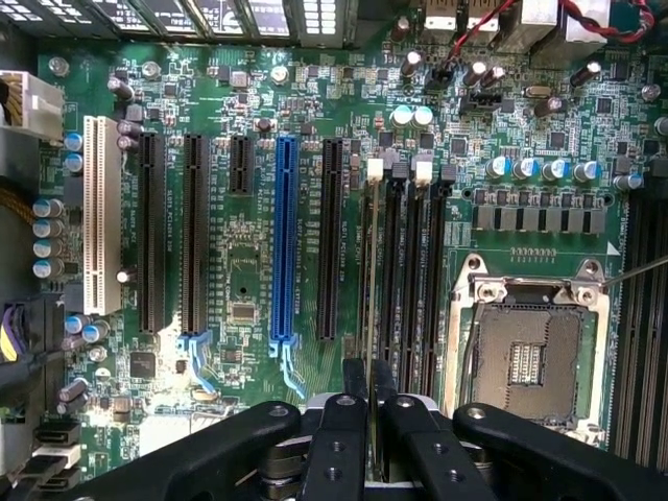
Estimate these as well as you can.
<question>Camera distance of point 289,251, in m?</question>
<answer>0.184 m</answer>
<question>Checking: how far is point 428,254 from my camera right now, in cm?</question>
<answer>19.0 cm</answer>
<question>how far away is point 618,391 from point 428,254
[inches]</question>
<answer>4.6 in</answer>
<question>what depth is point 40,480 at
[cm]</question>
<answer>17.7 cm</answer>
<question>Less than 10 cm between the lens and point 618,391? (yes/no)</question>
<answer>no</answer>
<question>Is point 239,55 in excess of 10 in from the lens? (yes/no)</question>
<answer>no</answer>
